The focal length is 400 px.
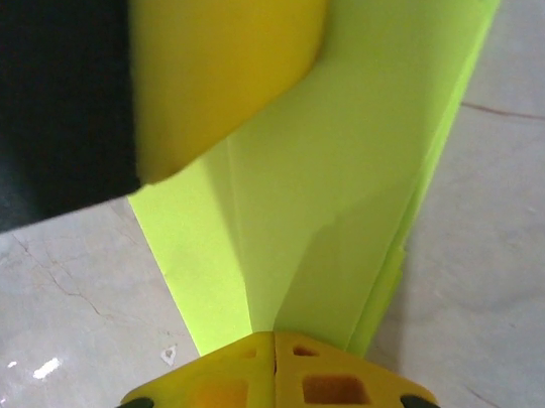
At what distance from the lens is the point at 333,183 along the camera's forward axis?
69 mm

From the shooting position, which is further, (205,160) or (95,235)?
(95,235)

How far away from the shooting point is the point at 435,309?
0.071 m

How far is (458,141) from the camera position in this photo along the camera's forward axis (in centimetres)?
6.2

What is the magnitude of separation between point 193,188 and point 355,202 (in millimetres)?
41

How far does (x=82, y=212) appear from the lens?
0.132m

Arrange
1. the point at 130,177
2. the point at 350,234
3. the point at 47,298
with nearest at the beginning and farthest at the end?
1. the point at 130,177
2. the point at 350,234
3. the point at 47,298

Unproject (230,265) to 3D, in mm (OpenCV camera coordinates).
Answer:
(-10, 14, 91)

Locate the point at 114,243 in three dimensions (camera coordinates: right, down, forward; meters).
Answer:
(-0.050, 0.013, 0.125)

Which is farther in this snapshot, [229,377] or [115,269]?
[115,269]

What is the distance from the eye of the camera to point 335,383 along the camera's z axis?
7.1 centimetres

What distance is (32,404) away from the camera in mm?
215

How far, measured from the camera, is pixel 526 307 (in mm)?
62

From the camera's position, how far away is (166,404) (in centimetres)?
6.2

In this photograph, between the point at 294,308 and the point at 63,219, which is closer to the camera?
the point at 294,308

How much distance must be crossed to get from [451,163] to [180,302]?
0.261 ft

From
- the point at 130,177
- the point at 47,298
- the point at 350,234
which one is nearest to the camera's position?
the point at 130,177

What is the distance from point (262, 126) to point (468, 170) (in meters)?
0.036

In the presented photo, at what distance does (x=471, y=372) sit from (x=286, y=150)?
0.168ft

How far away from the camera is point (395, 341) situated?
77 mm

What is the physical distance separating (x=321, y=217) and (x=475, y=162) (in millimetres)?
27

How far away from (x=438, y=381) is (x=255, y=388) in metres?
0.035

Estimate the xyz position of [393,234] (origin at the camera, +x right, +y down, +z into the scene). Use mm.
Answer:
(20, 5, 67)
